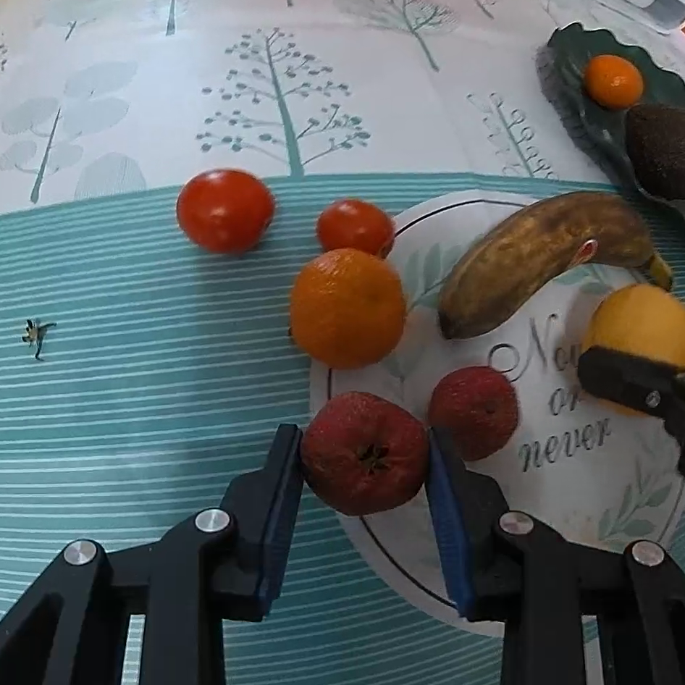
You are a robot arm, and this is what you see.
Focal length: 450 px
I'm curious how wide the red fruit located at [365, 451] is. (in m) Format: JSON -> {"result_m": 0.03}
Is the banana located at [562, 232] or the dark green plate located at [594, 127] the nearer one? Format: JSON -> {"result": "banana"}
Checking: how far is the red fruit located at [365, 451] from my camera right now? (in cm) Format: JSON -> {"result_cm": 10}
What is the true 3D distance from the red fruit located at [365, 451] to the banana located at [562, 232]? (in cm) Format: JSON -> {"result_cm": 13}
